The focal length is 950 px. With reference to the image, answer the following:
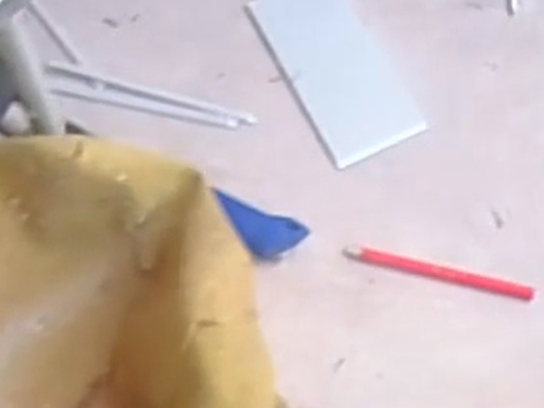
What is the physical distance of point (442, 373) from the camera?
737 mm

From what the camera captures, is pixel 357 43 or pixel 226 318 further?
pixel 357 43

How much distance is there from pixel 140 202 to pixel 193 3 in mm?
317

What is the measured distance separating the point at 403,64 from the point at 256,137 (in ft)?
0.490

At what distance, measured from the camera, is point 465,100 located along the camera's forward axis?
0.821 m

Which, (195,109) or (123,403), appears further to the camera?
(195,109)

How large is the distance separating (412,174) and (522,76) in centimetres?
14.4

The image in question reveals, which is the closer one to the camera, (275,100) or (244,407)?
(244,407)

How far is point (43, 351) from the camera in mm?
638

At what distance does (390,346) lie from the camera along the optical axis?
2.430 ft

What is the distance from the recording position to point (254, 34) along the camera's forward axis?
85.7 cm

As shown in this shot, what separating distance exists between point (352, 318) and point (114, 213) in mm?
224

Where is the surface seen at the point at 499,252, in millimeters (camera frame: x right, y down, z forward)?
(186, 39, 765)

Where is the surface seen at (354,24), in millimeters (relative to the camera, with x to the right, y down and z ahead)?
(76, -165, 859)

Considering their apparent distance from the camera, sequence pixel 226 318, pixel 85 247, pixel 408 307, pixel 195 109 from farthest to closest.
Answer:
pixel 195 109 > pixel 408 307 > pixel 85 247 > pixel 226 318

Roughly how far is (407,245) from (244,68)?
0.723ft

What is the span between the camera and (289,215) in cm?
77.8

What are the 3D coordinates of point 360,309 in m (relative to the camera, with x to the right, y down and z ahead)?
(0.071, 0.084, 0.751)

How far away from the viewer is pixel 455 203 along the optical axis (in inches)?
30.89

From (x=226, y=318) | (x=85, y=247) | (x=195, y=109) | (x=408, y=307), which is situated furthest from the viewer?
(x=195, y=109)

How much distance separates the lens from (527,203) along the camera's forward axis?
0.783 meters

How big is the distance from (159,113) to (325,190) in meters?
0.161

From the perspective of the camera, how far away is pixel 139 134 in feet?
2.655
